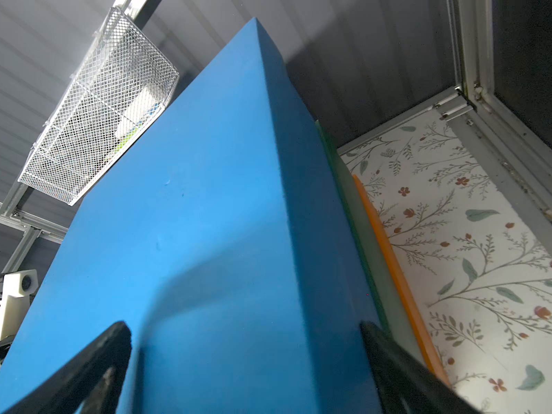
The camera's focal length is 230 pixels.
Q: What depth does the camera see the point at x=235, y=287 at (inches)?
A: Roughly 3.1 inches
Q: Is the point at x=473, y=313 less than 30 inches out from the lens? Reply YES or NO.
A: YES
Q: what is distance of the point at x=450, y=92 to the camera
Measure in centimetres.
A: Roughly 49.1 centimetres
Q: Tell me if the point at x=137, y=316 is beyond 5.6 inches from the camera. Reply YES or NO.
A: NO
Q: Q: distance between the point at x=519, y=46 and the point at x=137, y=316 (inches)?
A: Roughly 21.0 inches
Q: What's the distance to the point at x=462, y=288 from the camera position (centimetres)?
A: Roughly 34.1 centimetres
